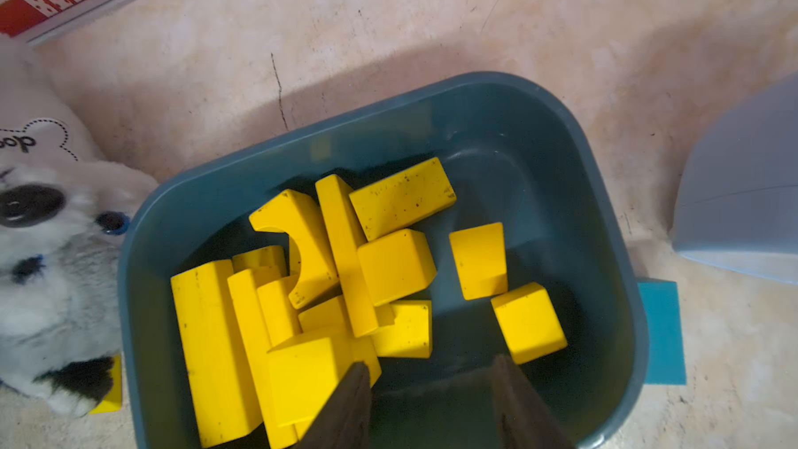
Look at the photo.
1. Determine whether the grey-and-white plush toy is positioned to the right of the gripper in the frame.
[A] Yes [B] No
[B]
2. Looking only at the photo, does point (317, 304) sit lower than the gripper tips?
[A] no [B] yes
[A]
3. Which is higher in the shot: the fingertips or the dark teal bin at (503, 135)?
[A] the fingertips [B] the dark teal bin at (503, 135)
[B]
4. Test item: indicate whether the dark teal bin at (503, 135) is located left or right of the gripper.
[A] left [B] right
[B]
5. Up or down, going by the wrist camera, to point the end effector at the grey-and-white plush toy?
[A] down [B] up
[B]
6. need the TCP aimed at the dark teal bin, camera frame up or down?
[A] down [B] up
[B]
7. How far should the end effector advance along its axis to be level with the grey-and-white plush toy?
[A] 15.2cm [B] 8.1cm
[B]
